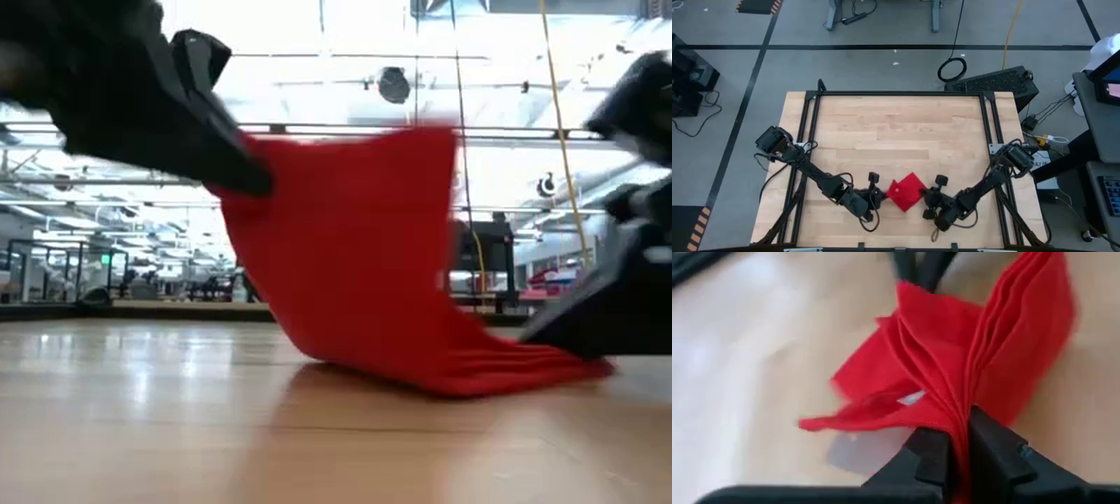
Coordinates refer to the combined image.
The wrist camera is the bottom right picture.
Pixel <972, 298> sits 25.1 cm from the camera.
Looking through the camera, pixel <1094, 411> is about 16.8 cm away.
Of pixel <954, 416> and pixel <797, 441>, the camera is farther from pixel <797, 441>.
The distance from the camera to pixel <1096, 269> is 20.9 cm.
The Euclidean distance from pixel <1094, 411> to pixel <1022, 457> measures 13.1 cm.
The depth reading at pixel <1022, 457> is 6.7 cm.
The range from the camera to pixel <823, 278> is 37.7 cm.
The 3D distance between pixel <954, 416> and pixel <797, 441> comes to 20.5 cm.
